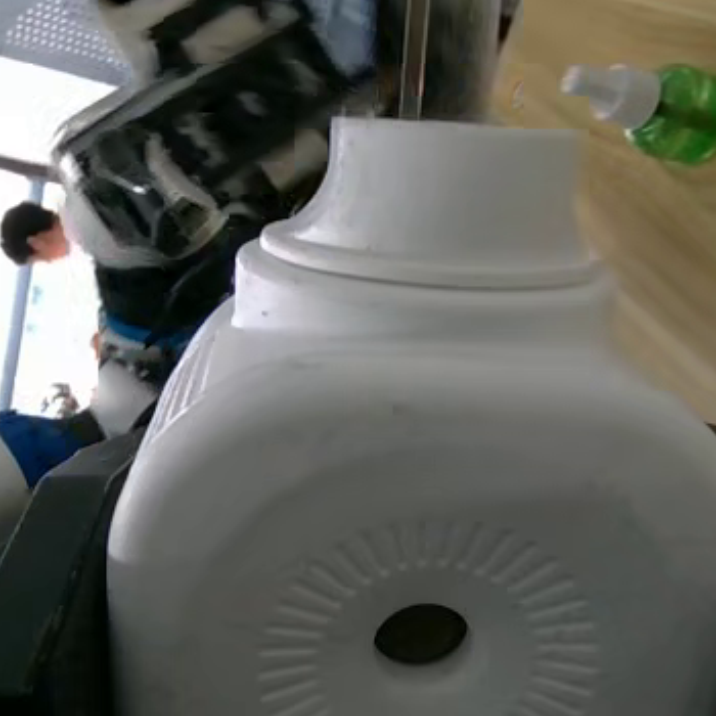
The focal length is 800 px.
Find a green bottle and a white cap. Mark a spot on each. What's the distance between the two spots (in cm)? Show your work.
Green bottle: at (676, 111), depth ≈ 37.5 cm
White cap: at (620, 91), depth ≈ 37.0 cm
Gap across the image ≈ 2.9 cm
Depth gap = 37.5 − 37.0 = 0.5 cm
Total distance = √(gap across the image² + depth gap²) = √(2.9² + 0.5²) = 2.9 cm
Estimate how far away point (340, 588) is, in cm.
6.6
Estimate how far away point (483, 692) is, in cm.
7.1
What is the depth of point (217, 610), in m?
0.065
